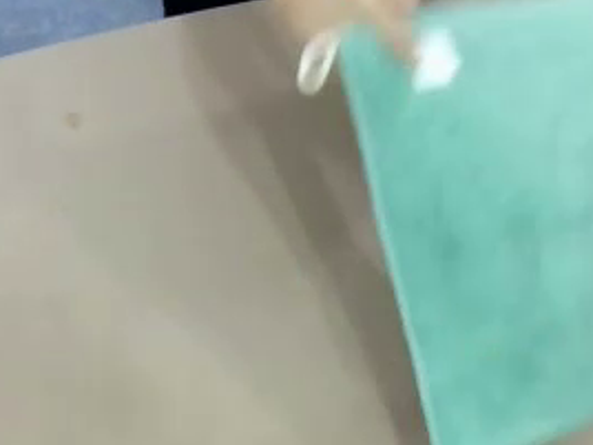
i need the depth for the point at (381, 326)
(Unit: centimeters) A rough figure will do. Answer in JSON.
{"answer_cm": 73}
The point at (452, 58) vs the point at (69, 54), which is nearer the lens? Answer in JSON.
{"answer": "point at (452, 58)"}
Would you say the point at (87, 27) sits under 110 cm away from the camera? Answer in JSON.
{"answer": false}
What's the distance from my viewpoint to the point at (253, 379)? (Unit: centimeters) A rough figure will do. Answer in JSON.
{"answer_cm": 68}
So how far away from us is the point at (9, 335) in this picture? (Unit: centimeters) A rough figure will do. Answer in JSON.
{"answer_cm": 66}
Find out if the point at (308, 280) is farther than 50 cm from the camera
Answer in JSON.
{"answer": true}
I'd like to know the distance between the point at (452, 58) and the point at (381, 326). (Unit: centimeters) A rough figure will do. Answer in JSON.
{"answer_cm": 27}
